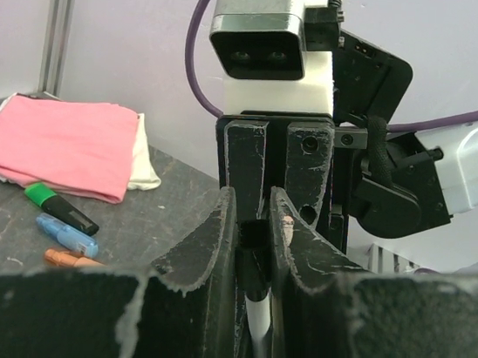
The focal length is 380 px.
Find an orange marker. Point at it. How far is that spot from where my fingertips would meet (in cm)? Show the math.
Where the fingertips would meet: pixel (255, 197), depth ≈ 14.9 cm
Orange marker: pixel (63, 258), depth ≈ 38.3 cm
Ahead = object depth - fingertip depth = 38.3 - 14.9 = 23.4 cm
Right of the fingertips ≈ -20.0 cm
Down from the fingertips ≈ 9.2 cm
Total distance = √(ahead² + right² + down²) = √(23.4² + (-20.0)² + 9.2²) = 32.1 cm
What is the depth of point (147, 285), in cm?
3.6
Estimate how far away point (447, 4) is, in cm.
53.6
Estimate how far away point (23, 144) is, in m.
0.477
